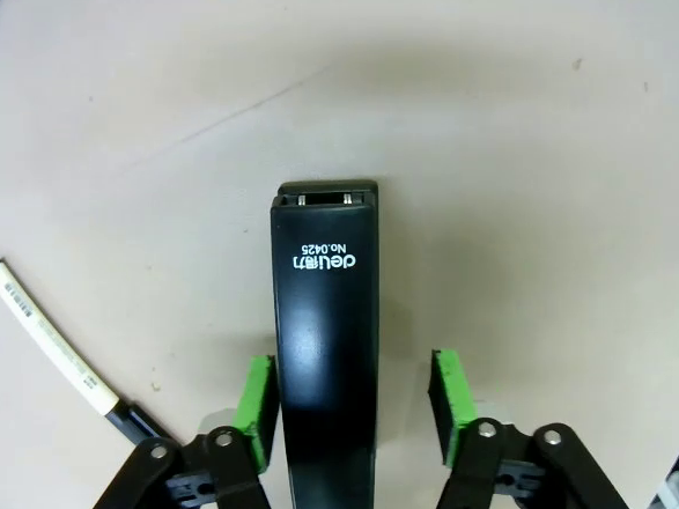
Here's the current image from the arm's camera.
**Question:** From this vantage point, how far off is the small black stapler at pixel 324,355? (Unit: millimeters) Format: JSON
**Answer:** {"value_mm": 111}

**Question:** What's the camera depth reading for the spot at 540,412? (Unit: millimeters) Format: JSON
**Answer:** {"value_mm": 166}

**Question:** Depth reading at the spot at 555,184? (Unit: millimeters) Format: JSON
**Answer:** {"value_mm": 135}

